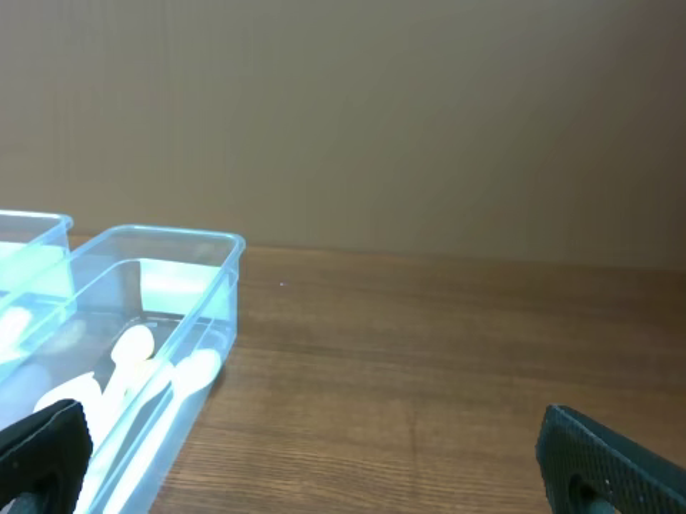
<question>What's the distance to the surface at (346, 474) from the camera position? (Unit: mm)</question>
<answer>310 mm</answer>
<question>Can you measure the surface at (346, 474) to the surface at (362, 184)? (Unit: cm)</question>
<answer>37.7 cm</answer>
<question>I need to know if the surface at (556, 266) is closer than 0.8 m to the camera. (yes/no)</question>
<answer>yes</answer>
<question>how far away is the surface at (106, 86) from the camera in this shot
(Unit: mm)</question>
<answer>549 mm</answer>
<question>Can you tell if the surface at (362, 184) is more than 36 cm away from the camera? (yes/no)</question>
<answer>yes</answer>
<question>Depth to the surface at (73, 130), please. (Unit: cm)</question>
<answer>57.4 cm</answer>
